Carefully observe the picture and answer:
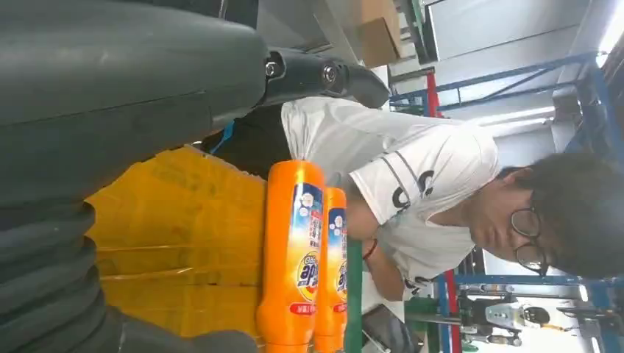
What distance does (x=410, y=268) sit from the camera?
916 mm

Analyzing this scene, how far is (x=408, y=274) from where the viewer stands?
932mm

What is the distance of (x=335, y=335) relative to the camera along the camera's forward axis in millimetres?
499

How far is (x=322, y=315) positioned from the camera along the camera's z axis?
49.4cm

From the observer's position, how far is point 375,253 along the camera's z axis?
90.6 centimetres
